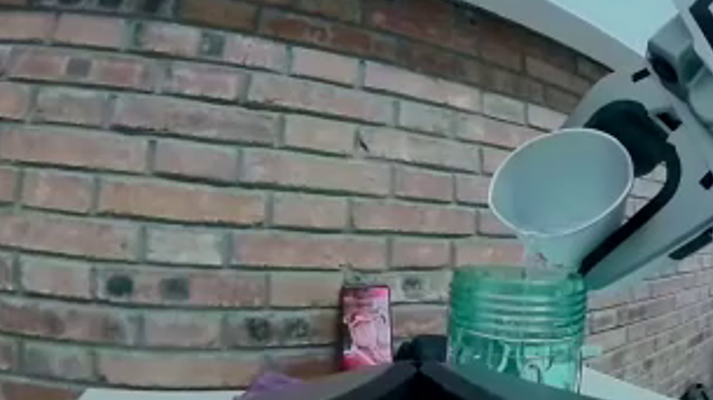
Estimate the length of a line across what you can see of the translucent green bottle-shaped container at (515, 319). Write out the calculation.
Physical size ≈ 5.9 cm
Opposite edges: (449, 320), (582, 331)
Size in the image = √((582 − 449)² + (331 − 320)²) = 133 px
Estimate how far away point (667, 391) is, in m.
0.99
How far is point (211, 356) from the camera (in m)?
0.44
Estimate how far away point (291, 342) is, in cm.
49.0
